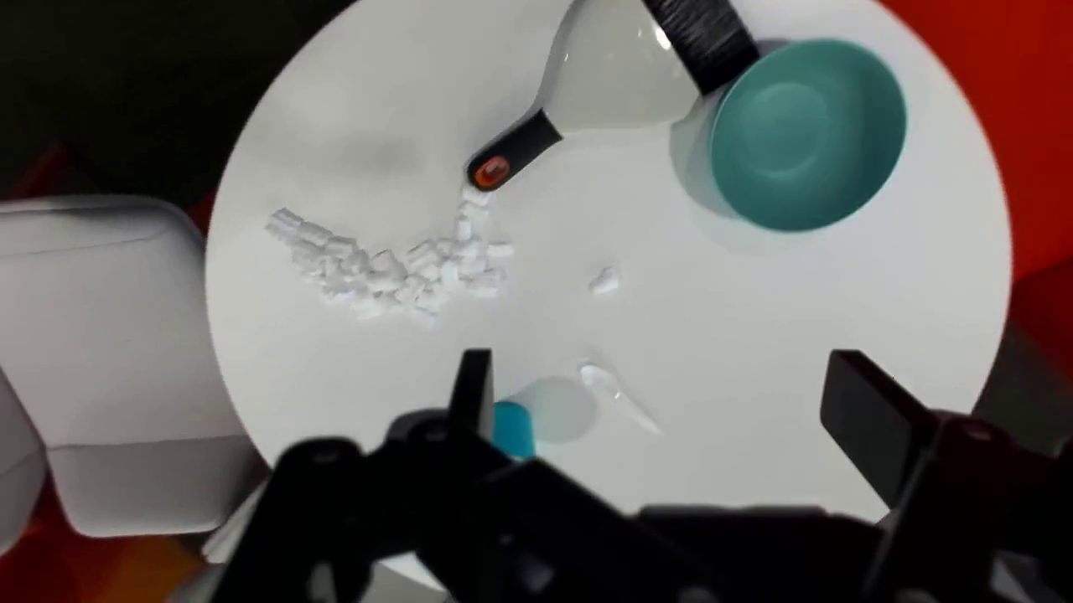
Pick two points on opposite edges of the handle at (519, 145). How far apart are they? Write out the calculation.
Actual span ≈ 9.9 cm
Edge pixels: (471, 183), (550, 122)
Span in pixels = √((550 − 471)² + (183 − 122)²) = 100 px
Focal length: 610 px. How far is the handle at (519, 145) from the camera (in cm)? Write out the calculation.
Depth = focal length × actual span / span in pixels = 610 × 9.9 / 100 = 60.4 cm
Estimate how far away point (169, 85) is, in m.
1.304
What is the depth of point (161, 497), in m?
1.115
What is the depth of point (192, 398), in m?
1.113
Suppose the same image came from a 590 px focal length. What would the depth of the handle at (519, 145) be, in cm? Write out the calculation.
Depth = focal length × actual span / span in pixels = 590 × 9.9 / 100 = 58.4 cm
